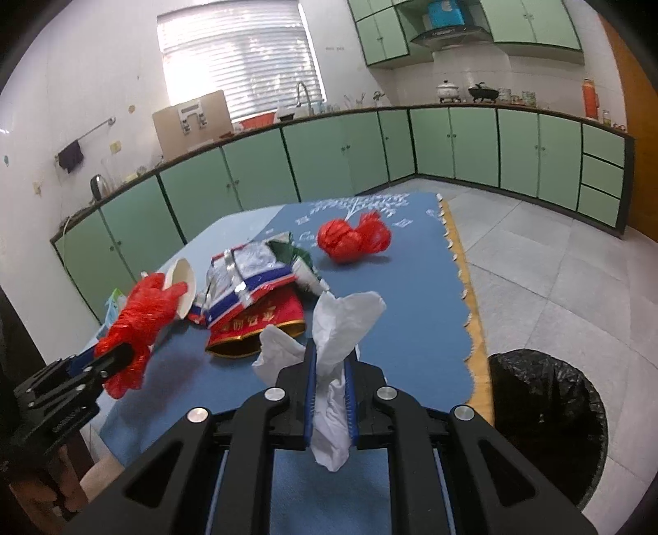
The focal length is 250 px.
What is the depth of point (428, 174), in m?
2.292
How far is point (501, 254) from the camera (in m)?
1.075
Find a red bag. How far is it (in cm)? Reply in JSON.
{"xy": [346, 244], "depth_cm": 29.3}
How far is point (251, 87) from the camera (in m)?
1.678
